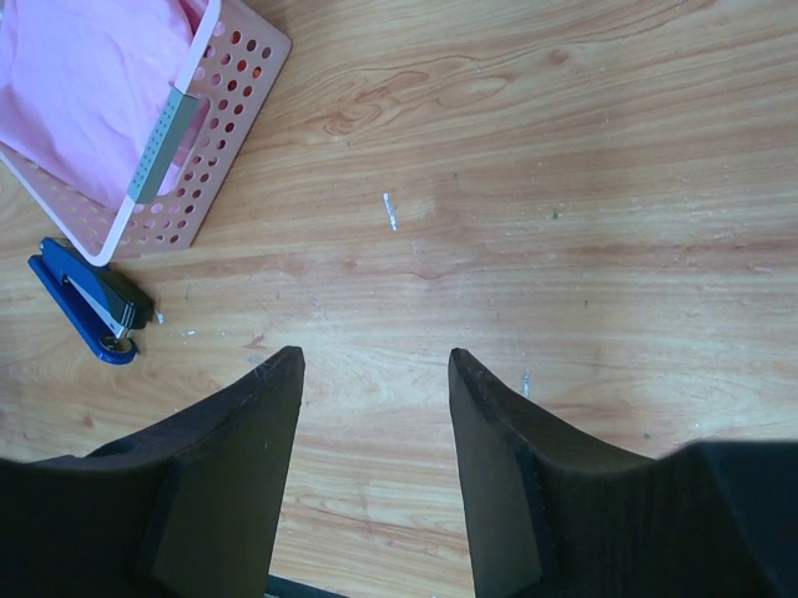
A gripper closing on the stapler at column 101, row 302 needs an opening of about 5.8 centimeters.
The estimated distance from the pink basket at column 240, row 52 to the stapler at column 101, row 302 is 26.3 centimeters.
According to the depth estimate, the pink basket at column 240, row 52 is 31.4 centimeters from the camera.
